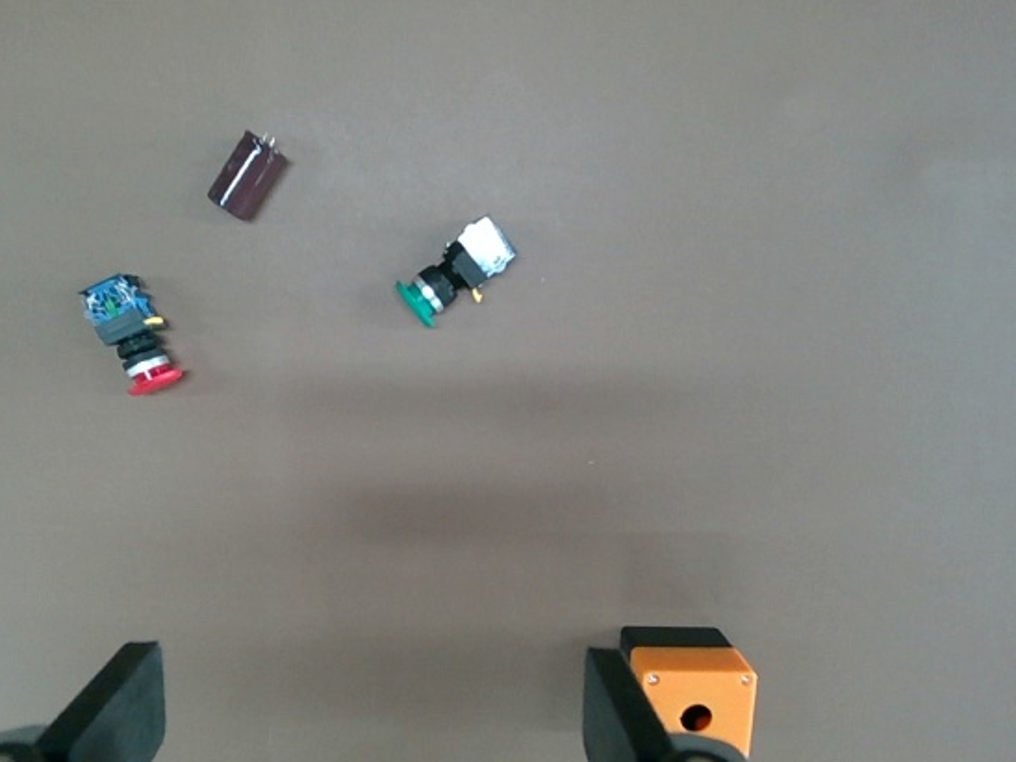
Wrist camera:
Prompt: From end to end, how long is the purple cylinder (cm)? Use a full sentence.
Response: Measured end to end, the purple cylinder is approximately 5.4 centimetres.

Prompt: The purple cylinder width (cm)? Use a full sentence.
Response: To fit around the purple cylinder, the fingers should spread 3.1 centimetres.

Prompt: Let me know the depth of the purple cylinder. Answer in cm. Use a full sentence.
Response: The purple cylinder has a depth from the camera of 46.4 centimetres.

